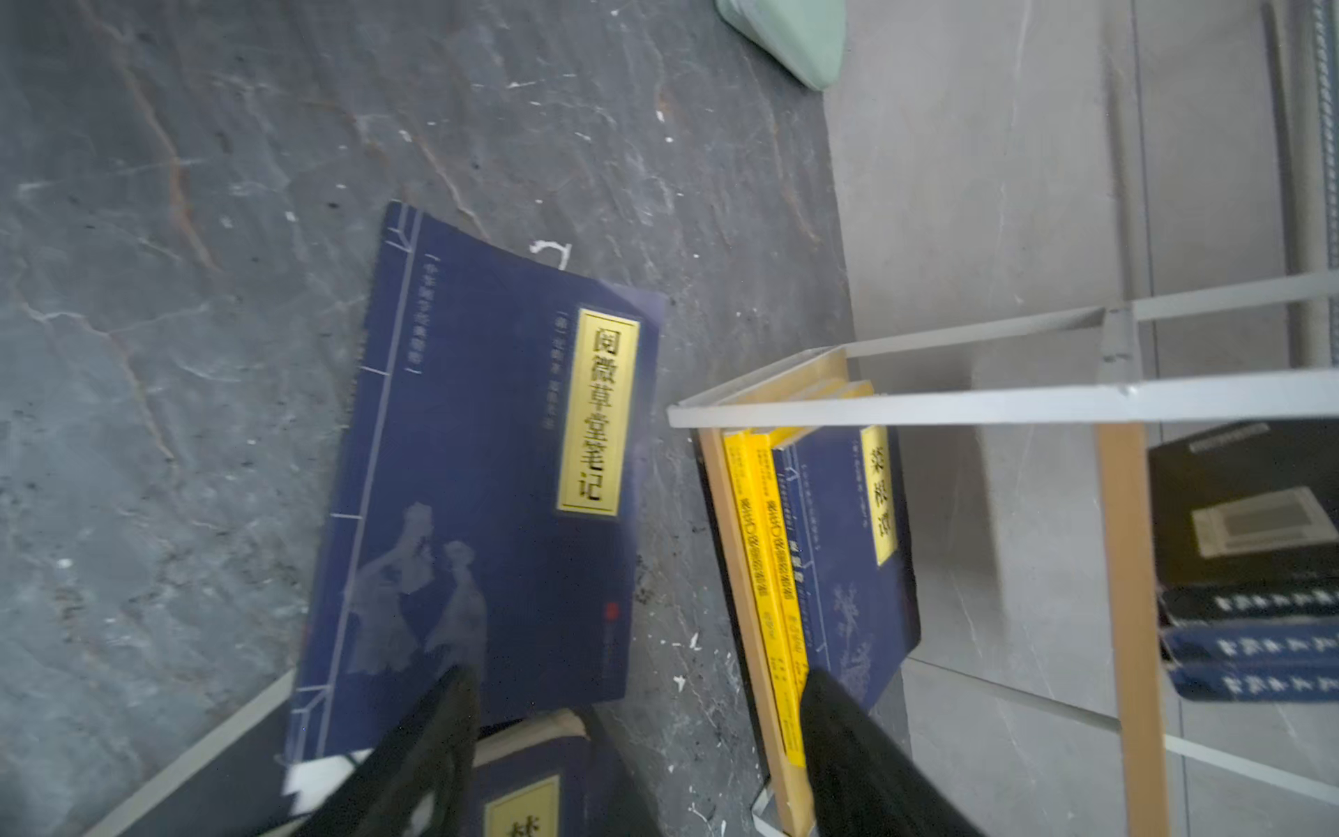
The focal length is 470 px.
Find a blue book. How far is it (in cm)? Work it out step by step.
Location: (476, 562)
Endpoints: (336, 480), (635, 535)
Size in pixels = √((635 - 336)² + (535 - 480)²) = 304 px
Actual size ≈ 12.8 cm
Distance = focal length × actual size / size in pixels = 470 × 12.8 / 304 = 19.8 cm
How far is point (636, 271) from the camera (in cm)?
29.0
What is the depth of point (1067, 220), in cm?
40.1
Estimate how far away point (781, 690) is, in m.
0.29
